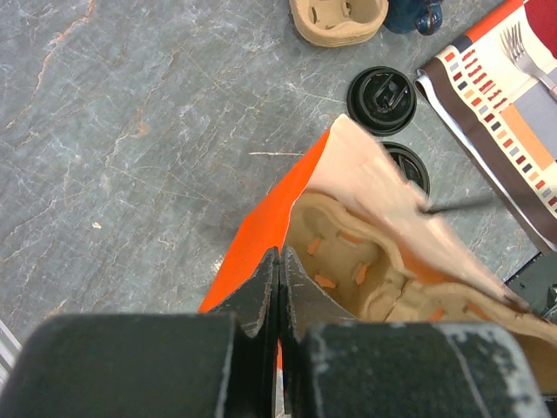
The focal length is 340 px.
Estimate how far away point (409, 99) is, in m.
0.423
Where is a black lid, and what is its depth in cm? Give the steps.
Location: (381, 95)
Opposite edges: (355, 78), (409, 120)
Span in the image = sqrt((409 - 355)^2 + (120 - 78)^2) = 68 px
Physical span: about 8.6 cm
Depth = focal length * physical span / span in the image = 340 * 8.6 / 68 = 43.0 cm
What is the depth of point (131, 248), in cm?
40.5
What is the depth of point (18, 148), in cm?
40.0
